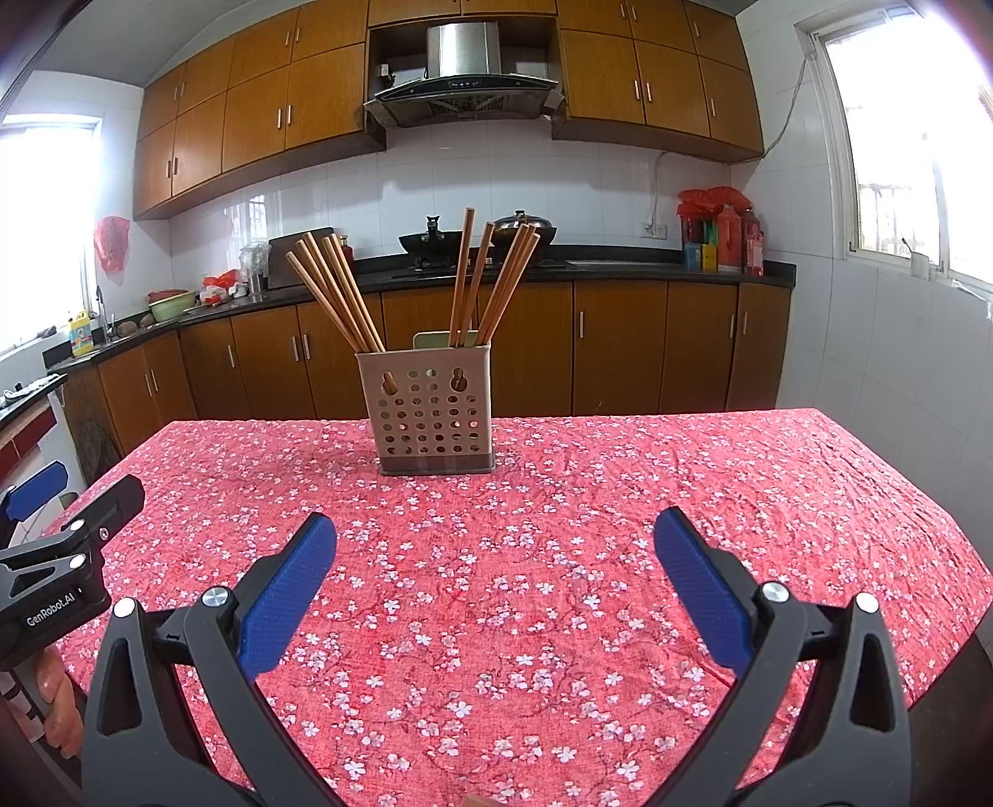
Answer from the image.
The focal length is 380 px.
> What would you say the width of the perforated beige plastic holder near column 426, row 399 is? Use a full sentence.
To fit around the perforated beige plastic holder near column 426, row 399, the fingers should spread 0.127 metres.
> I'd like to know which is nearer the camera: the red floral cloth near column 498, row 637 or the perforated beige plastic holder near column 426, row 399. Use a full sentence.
Of the red floral cloth near column 498, row 637 and the perforated beige plastic holder near column 426, row 399, the lower depth value goes to the red floral cloth.
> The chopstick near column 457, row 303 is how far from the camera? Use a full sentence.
The chopstick near column 457, row 303 lies at roughly 0.328 metres from the camera.
